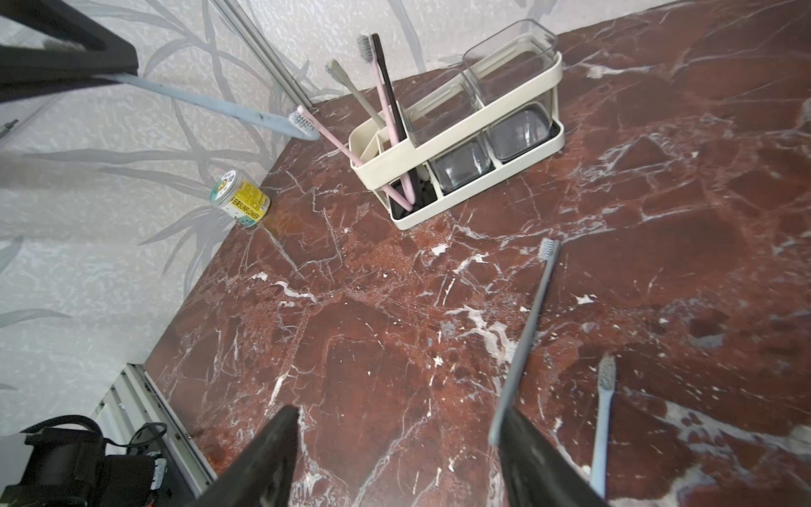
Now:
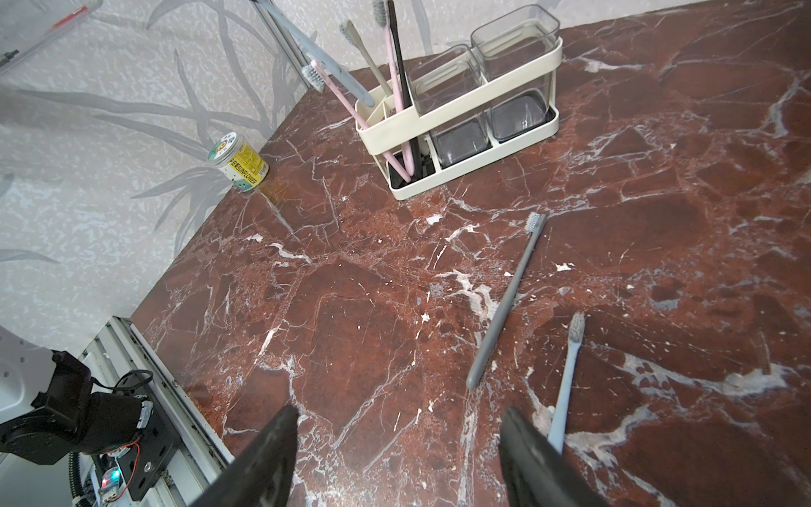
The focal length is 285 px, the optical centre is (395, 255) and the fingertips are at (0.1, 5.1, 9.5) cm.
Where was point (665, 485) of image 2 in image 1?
out of view
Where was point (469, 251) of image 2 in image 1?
[480, 283]
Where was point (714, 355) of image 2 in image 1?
[774, 403]
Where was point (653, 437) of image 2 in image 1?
[710, 504]
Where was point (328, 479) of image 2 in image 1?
out of view
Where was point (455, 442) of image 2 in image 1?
out of view
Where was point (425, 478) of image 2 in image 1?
out of view
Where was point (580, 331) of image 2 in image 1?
[611, 377]
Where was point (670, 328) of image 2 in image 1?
[716, 370]
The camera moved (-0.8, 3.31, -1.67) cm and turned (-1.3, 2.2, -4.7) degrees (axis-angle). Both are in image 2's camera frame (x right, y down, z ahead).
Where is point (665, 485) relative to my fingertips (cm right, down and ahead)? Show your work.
In image 1: out of view, so can't triangulate
Depth: about 18.3 cm
Right of the camera: about 17.4 cm
Down from the camera: about 13.8 cm
Offset = (right, down, depth) - fingertips = (17.4, 13.8, 18.3) - (0.1, 5.1, 9.5) = (17.3, 8.7, 8.8) cm
Between the fingers? no
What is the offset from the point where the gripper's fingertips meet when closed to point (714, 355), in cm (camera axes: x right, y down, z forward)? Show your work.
In image 1: (774, 403)
Lens distortion: small
Without the rotation = (774, 403) rotated by (1.3, -2.2, 4.7) degrees = (729, 416)
Parallax in y = 416 - 355 = 61 px
Pixels from centre = 416 - 255 = 161 px
Depth = (focal length * move down - pixels from centre * move ahead) / parallax = (285 * 3.31 - 161 * (-1.67)) / 61 = (943.35 - (-268.87)) / 61 = 1212.22 / 61 = 19.9 cm
Right of the camera: about 22.3 cm
Down from the camera: about 6.5 cm
Offset = (right, down, depth) - fingertips = (22.3, 6.5, 19.9) - (0.1, 5.1, 9.5) = (22.2, 1.4, 10.4) cm
Between the fingers? no
